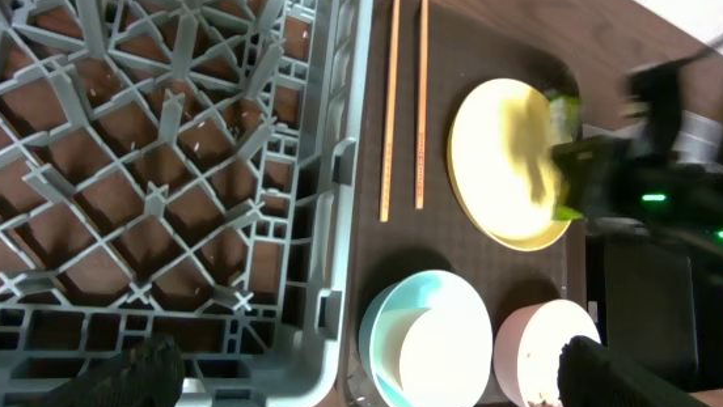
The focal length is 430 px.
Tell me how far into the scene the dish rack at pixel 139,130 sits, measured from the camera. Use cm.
I'd estimate 30.8 cm.
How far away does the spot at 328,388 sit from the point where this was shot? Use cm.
Maybe 24.8 cm.
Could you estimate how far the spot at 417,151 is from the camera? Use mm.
Depth: 415 mm.
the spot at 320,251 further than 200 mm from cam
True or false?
true
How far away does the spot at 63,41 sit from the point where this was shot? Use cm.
Around 28.6 cm.
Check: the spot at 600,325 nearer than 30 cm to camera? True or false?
false
